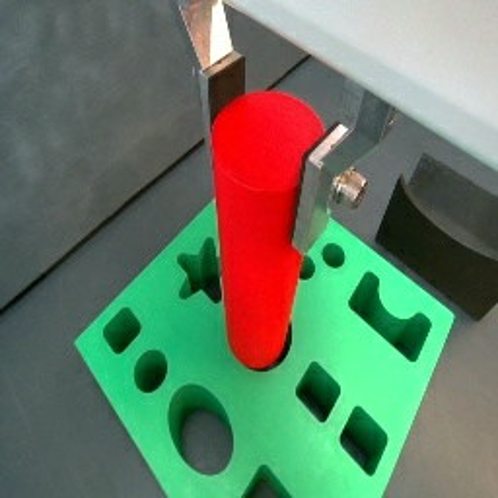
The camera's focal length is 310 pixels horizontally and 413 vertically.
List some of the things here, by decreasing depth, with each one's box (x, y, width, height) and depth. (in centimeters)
- black curved block: [375, 156, 123, 163], 36.3 cm
- green shape sorting board: [76, 204, 377, 294], 22.1 cm

